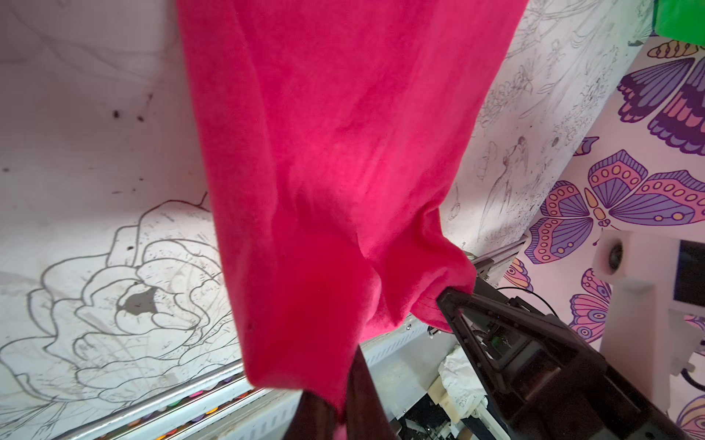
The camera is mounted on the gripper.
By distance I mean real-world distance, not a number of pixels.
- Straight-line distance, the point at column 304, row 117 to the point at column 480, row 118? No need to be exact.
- The distance is about 18 cm.
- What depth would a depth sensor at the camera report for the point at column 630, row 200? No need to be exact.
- It's roughly 47 cm from the lens.
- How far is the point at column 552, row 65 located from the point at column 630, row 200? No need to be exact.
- Roughly 42 cm in a straight line.
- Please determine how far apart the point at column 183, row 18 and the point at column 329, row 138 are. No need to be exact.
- Roughly 6 cm.
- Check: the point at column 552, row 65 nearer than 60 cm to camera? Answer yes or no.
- yes
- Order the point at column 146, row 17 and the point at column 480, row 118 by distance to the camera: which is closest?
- The point at column 146, row 17 is closer to the camera.
